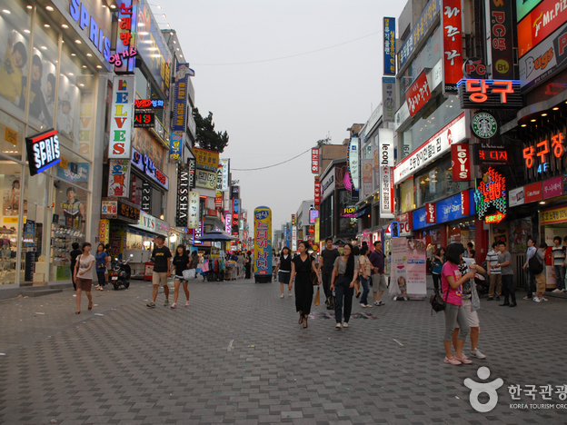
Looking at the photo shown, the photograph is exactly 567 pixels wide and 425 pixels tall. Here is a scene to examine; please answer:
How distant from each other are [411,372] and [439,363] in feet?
2.13

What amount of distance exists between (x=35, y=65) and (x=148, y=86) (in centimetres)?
1586

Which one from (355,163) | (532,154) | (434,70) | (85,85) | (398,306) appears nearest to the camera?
(398,306)

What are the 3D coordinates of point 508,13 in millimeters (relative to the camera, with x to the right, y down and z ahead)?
(8370, -7421, 16274)

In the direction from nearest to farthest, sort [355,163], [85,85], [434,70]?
1. [85,85]
2. [434,70]
3. [355,163]

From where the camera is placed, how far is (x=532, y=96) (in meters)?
15.4

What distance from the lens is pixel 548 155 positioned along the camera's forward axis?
14057 millimetres

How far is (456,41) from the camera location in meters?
18.6

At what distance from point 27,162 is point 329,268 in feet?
34.5

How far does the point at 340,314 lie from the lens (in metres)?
8.60

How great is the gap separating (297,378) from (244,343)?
2149mm

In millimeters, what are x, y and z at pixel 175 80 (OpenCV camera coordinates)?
(-9034, -11103, 37518)

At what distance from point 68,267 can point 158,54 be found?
2011 centimetres

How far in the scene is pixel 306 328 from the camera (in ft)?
28.3

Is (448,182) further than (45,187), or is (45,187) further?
(448,182)

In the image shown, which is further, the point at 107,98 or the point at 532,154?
the point at 107,98

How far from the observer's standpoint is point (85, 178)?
19877 millimetres

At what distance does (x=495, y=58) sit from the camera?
16.2m

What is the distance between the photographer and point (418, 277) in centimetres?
1380

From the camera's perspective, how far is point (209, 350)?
6694mm

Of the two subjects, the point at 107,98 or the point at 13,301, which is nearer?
the point at 13,301

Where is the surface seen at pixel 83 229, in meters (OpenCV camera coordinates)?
(-8.82, 0.74, 19.78)

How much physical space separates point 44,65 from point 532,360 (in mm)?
17121
